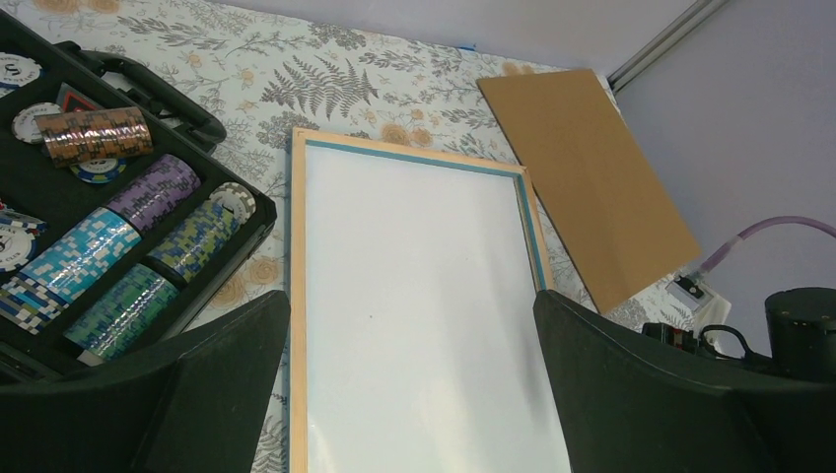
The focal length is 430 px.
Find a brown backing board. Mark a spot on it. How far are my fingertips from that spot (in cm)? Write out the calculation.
Where the fingertips would meet: at (413, 294), depth ≈ 14.9 cm
Brown backing board: at (625, 236), depth ≈ 68.6 cm
Ahead = object depth - fingertip depth = 68.6 - 14.9 = 53.7 cm
Right of the fingertips ≈ 33.6 cm
Down from the fingertips ≈ -2.7 cm
Straight-line distance = √(ahead² + right² + down²) = √(53.7² + 33.6² + (-2.7)²) = 63.4 cm
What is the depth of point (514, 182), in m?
0.622
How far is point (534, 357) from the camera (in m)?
0.525
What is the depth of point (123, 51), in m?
0.449
